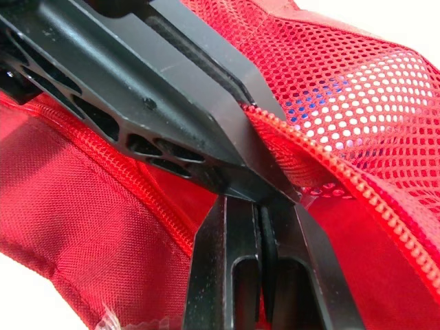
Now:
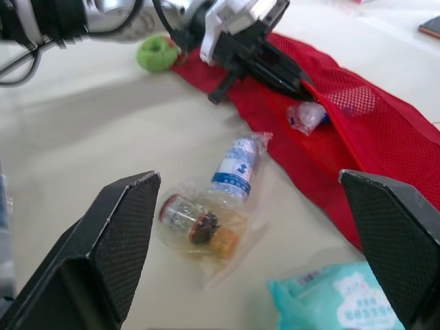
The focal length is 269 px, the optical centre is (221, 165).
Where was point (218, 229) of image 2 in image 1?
out of view
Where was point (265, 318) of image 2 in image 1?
out of view
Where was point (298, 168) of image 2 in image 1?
out of view
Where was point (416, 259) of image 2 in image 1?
on the gripper
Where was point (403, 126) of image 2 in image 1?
out of view
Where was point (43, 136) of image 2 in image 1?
out of view
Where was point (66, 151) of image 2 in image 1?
out of view
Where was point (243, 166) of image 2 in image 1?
out of view
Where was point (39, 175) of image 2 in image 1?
out of view
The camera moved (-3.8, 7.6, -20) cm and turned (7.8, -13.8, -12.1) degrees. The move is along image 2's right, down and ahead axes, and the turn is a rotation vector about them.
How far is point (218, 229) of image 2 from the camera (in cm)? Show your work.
In image 1: out of view, so can't triangulate
Depth by eye ≈ 20.9 cm
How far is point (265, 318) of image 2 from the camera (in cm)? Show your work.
In image 1: out of view, so can't triangulate
Depth by eye ≈ 17.8 cm
